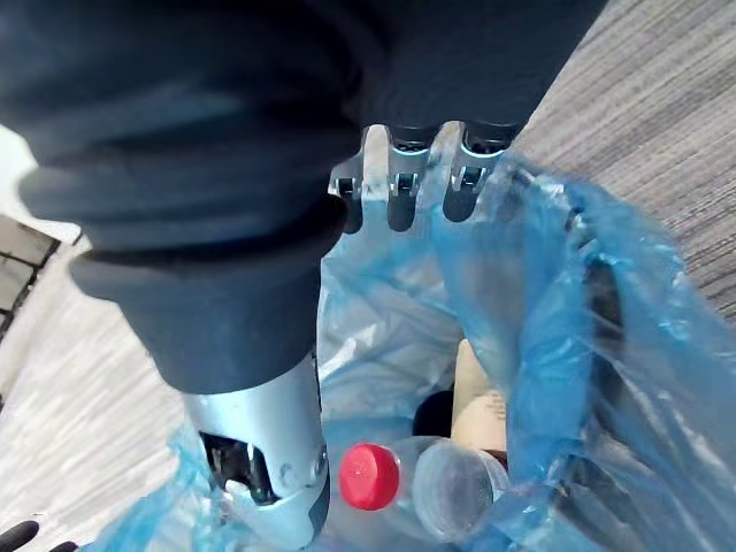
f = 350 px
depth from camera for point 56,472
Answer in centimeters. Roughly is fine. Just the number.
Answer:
98
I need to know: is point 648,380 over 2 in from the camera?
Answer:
Yes.
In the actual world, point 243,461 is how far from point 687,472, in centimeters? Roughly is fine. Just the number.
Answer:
14
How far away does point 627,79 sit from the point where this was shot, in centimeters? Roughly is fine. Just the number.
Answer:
41
